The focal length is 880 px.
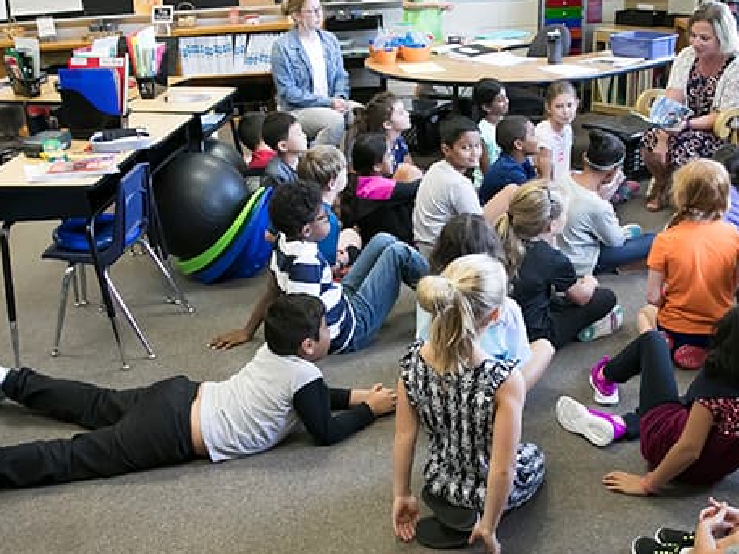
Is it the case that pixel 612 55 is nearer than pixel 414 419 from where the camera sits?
No

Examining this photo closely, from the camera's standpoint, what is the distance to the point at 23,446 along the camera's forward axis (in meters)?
2.76

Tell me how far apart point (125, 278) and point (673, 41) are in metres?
3.63

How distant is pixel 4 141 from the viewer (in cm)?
615

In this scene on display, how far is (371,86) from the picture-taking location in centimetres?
756

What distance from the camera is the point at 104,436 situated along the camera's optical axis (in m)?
2.76

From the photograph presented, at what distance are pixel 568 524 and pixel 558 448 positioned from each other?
391 millimetres

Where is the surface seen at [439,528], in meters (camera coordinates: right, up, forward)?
(0.19, -0.68, 2.35)

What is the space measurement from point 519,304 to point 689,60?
2274 mm

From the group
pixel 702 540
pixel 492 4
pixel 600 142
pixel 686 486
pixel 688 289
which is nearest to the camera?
pixel 702 540

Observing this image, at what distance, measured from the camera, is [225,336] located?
3.66m

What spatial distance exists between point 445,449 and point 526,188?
1.15 meters

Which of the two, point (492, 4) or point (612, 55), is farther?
point (492, 4)

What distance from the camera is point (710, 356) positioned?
2191mm

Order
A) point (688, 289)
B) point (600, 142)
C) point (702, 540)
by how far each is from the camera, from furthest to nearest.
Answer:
point (600, 142), point (688, 289), point (702, 540)

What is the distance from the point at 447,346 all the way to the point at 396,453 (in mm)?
361

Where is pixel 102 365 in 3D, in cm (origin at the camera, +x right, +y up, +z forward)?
(-107, -36, 356)

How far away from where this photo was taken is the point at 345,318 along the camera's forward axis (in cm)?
336

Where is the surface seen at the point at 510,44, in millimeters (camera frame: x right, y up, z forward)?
(967, 1598, 6032)

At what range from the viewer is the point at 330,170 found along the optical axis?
352 centimetres

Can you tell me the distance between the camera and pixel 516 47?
608 centimetres

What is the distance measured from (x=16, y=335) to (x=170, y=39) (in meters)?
3.78

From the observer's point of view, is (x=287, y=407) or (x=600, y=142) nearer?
(x=287, y=407)
